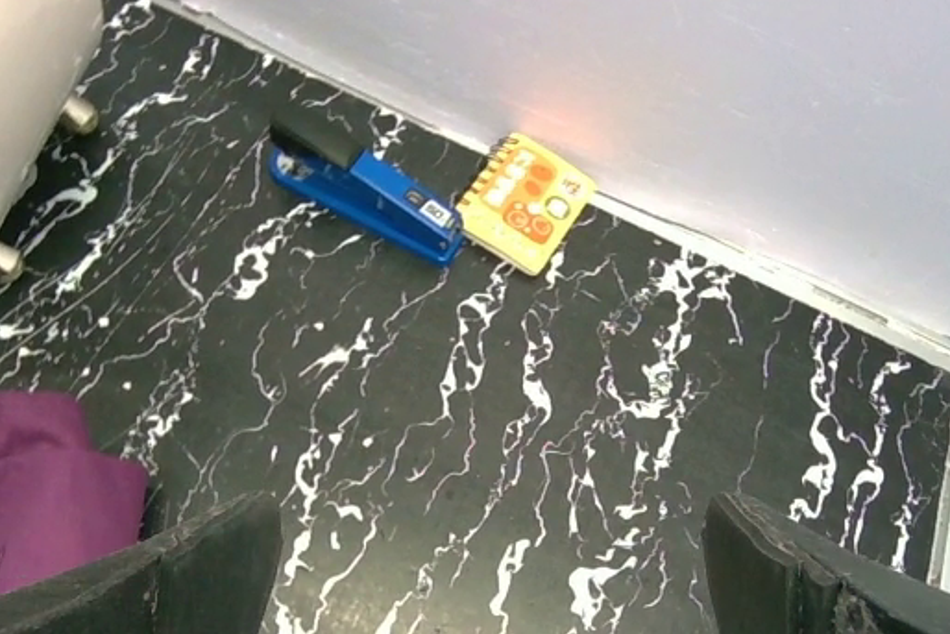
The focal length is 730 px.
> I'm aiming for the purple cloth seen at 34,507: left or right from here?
left
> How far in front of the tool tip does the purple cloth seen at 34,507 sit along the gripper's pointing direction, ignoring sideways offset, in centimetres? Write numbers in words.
twelve centimetres
